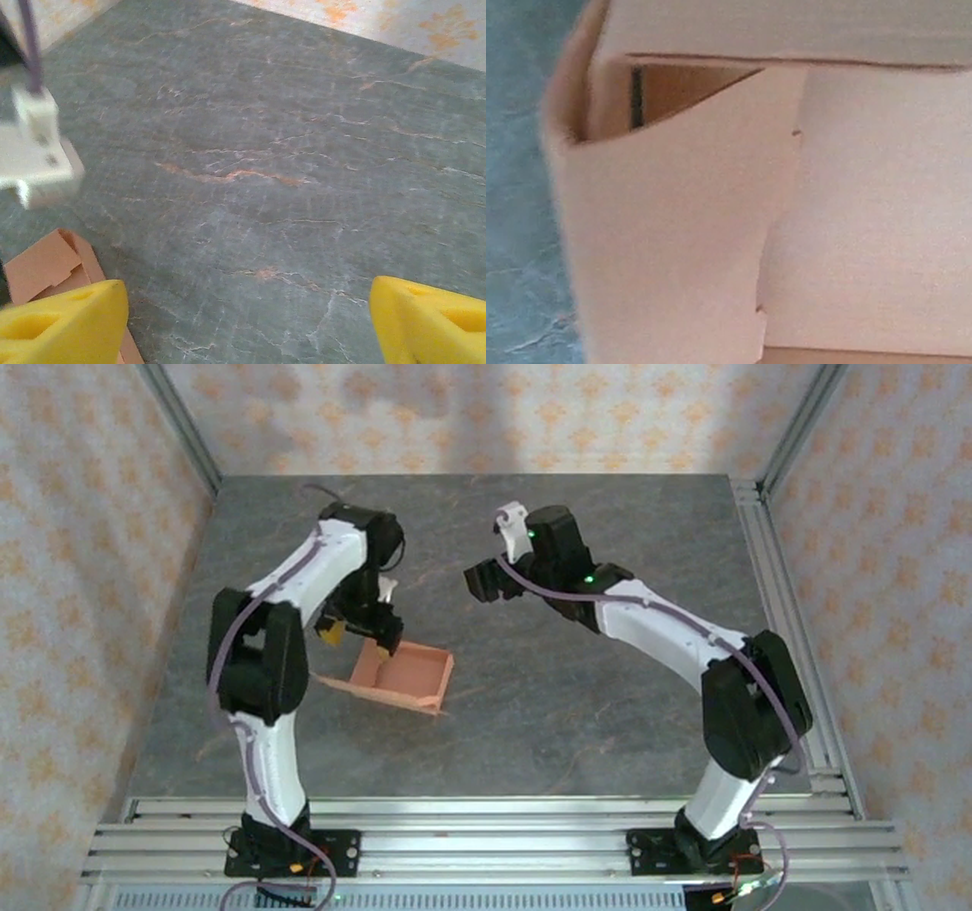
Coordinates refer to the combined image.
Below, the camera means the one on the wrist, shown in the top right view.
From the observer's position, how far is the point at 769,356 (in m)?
0.163

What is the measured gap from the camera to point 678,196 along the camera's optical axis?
0.279 ft

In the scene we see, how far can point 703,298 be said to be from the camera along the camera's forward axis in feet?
0.354

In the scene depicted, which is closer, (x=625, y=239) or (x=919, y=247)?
(x=625, y=239)

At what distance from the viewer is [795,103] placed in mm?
94

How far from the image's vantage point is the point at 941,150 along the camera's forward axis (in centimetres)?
12.6

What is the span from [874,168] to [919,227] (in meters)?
0.020

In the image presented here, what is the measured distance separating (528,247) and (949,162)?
0.306ft

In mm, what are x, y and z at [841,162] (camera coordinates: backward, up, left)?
(-127, 4, -22)

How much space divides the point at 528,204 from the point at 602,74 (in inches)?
2.81

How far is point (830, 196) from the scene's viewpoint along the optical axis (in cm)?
13.2

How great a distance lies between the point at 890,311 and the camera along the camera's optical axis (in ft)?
0.513

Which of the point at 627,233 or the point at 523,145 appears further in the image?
the point at 523,145

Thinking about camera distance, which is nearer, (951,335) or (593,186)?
(593,186)

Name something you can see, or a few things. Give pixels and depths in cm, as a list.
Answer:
- paper box (940, 213): 13.6 cm

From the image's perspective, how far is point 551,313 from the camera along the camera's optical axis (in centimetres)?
15.7

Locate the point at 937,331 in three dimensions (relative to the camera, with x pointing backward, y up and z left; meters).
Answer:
(-0.161, -0.038, -0.052)

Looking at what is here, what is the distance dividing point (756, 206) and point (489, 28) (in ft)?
0.186
